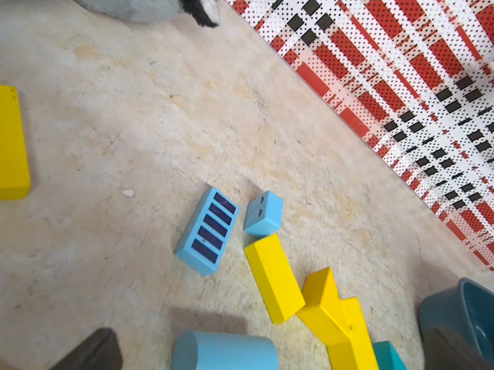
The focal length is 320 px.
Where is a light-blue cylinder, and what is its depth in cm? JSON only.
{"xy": [219, 362], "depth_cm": 18.1}
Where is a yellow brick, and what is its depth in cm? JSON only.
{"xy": [266, 257], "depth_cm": 26.3}
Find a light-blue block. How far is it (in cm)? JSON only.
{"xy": [200, 247], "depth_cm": 22.3}
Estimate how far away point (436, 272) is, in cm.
52.4
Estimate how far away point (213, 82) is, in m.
0.343
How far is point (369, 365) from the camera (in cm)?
27.0
